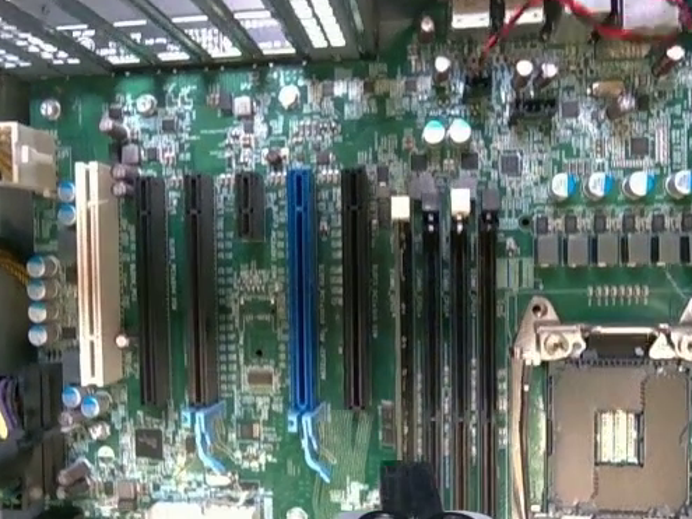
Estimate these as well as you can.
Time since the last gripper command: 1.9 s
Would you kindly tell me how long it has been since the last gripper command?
1.9 s
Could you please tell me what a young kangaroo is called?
A joey
how far away is pixel (x=165, y=400) from the camera in this shot
8.7 inches
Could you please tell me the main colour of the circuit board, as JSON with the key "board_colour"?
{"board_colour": "green"}
What's the 3D distance the white latches at (x=401, y=206) to the CPU socket at (x=622, y=438)?
4.6 inches
What distance is pixel (x=359, y=2) from the camera at?
6.9 inches
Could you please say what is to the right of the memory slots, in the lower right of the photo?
The CPU socket
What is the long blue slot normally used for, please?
Connecting an expansion card
The motherboard at (x=252, y=179): more than 5 inches from the lens or not?
Yes
